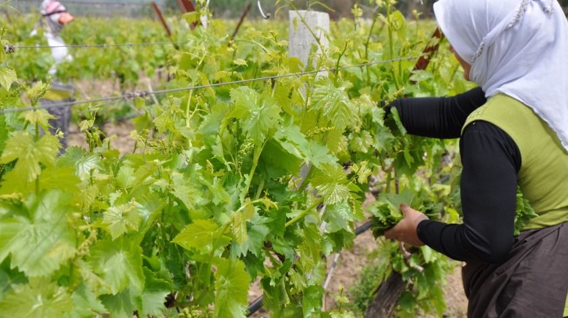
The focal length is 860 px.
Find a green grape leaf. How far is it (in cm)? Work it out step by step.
Location: (200, 236)
Edges: (172, 241), (228, 237)
Size in pixels = sqrt((228 - 172)^2 + (241 - 237)^2) = 56 px
True size: about 10.6 cm
Depth = focal length * true size / size in pixels = 860 * 10.6 / 56 = 162.8 cm
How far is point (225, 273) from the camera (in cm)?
166.9
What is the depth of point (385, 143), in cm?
247.1
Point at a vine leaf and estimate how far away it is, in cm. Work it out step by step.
Location: (118, 263)
Edges: (97, 241), (143, 287)
Size in pixels = sqrt((143 - 97)^2 + (287 - 241)^2) = 65 px
True size: about 11.7 cm
Depth = focal length * true size / size in pixels = 860 * 11.7 / 65 = 154.8 cm
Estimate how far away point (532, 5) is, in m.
2.065
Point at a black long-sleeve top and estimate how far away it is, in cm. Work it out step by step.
Location: (475, 178)
Edges: (450, 98), (491, 262)
Size in pixels = sqrt((491 - 450)^2 + (262 - 98)^2) = 169 px
True size: about 39.5 cm
Depth = focal length * true size / size in pixels = 860 * 39.5 / 169 = 201.0 cm
